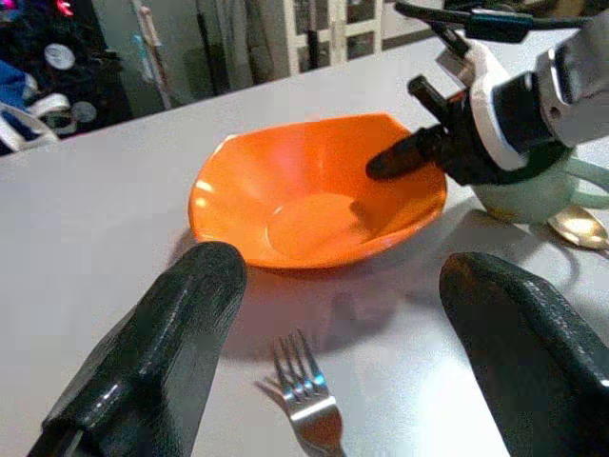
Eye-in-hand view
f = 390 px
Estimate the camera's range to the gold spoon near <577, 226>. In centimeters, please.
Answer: Its depth is about 30.7 cm.
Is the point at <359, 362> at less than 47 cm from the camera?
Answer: Yes.
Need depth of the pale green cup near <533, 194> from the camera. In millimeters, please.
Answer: Close to 278 mm.
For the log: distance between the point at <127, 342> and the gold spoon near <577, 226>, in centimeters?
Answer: It comes to 34.7 cm.
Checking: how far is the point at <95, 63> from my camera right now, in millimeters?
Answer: Roughly 865 mm from the viewpoint.
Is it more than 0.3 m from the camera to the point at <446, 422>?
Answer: No.
